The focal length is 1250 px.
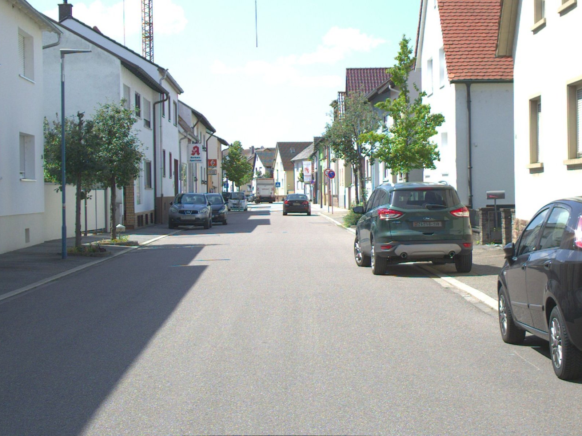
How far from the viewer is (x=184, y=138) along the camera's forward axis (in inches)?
2738

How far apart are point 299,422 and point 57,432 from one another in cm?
159

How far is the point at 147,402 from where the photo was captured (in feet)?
29.8

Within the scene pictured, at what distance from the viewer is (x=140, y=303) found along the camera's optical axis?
1749 cm

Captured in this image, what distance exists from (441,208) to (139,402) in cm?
1378

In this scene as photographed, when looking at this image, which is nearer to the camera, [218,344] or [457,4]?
[218,344]

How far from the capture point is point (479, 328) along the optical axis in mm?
14388

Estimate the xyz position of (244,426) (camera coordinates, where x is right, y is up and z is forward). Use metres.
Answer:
(-0.30, -1.35, 8.15)

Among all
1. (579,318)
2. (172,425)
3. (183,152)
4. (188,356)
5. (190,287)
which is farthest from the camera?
(183,152)

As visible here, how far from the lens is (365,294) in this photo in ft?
60.8

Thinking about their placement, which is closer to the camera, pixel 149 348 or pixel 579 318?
pixel 579 318

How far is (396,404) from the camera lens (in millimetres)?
9083

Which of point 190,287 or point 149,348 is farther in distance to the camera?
point 190,287

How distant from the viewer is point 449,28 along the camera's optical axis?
135 feet

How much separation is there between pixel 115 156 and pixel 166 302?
14.4 metres

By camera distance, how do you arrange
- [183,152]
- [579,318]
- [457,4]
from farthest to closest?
[183,152]
[457,4]
[579,318]

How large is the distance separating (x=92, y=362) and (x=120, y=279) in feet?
37.0

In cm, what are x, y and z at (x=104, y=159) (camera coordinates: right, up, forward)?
(-470, 147, 3140)

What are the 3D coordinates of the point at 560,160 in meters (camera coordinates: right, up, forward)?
(5.25, 1.12, 24.37)

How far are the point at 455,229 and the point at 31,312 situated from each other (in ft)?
28.6

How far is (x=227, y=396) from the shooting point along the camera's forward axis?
370 inches

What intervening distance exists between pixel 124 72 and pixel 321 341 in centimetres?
3664

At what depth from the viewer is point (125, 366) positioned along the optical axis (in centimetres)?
1114
